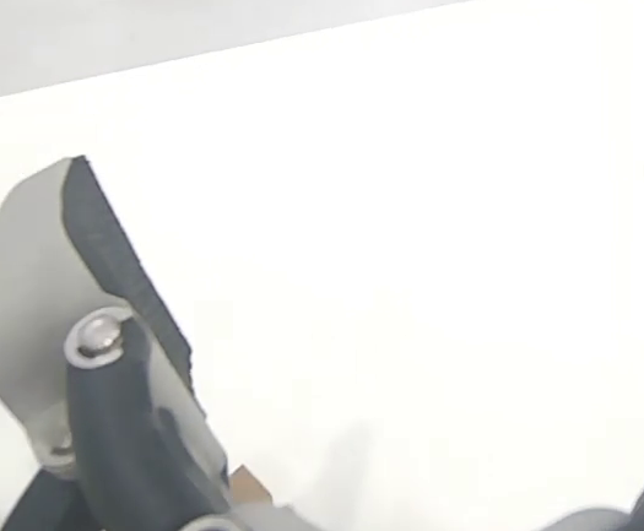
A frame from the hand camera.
Q: What depth would a depth sensor at the camera report for point column 499, row 310, in cm? Format: JSON
A: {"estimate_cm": 34.4}
Q: If I'm looking through this camera, how far away is point column 433, row 486, in cm? Format: JSON
A: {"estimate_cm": 28.5}
Q: Which is closer to the camera if you compare point column 491, row 500 and point column 531, row 79? Format: JSON
A: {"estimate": "point column 491, row 500"}
Q: Could you estimate how far point column 312, row 395 is from the camera, in cm? Format: JSON
A: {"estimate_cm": 28.0}
